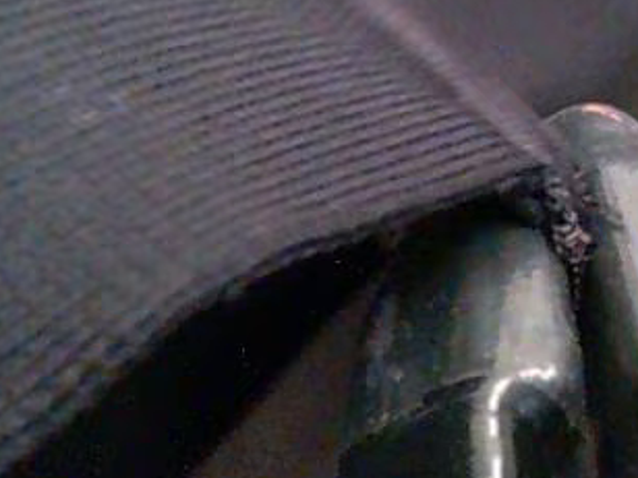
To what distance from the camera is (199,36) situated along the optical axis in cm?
6.9

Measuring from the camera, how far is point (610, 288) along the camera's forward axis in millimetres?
64

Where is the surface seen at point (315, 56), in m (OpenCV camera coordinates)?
(0.000, -0.015, 0.070)

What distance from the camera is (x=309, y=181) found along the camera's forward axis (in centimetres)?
6.3

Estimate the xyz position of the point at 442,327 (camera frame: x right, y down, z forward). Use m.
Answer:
(0.009, 0.006, 0.061)

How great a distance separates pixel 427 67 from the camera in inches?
2.80

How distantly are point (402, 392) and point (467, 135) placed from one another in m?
0.02

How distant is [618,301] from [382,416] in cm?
2.0

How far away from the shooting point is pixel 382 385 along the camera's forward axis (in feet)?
0.20

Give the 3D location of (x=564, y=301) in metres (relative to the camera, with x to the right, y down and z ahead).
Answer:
(0.019, 0.005, 0.063)

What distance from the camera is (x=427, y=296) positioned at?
64mm

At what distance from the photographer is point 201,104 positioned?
6.5 centimetres

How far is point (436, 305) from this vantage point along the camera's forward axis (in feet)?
0.21

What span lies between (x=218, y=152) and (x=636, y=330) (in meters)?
0.03

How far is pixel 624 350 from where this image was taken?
6.1 cm
